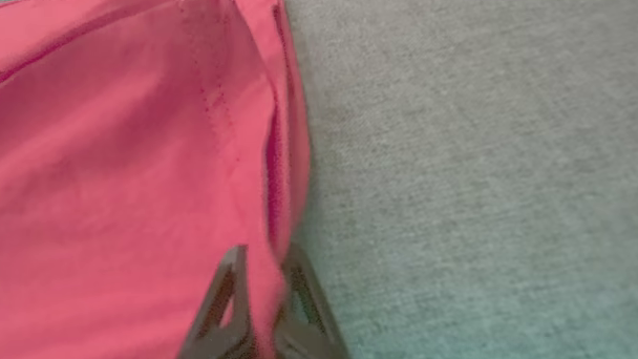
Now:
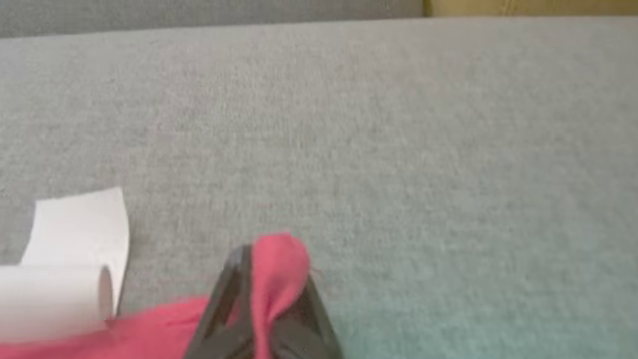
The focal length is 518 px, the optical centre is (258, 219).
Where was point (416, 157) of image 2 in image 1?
out of view
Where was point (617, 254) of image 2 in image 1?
out of view
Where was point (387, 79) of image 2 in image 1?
out of view
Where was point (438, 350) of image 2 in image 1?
out of view
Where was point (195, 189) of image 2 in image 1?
out of view
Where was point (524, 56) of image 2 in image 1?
out of view
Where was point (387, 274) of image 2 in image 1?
out of view
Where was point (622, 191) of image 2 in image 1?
out of view
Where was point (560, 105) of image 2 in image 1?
out of view
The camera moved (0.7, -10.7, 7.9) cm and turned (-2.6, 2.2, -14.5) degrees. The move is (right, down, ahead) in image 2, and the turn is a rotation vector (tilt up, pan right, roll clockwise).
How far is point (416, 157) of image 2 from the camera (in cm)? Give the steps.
Same point in image 1: out of view, so can't triangulate
Depth by eye ~ 13.9 cm
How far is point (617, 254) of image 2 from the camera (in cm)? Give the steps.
Same point in image 1: out of view, so can't triangulate
Depth by eye ~ 11.4 cm
